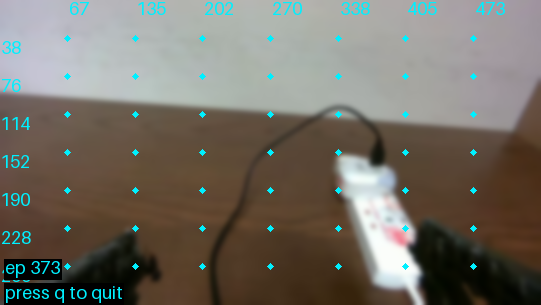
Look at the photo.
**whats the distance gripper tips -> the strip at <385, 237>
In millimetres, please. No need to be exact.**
240

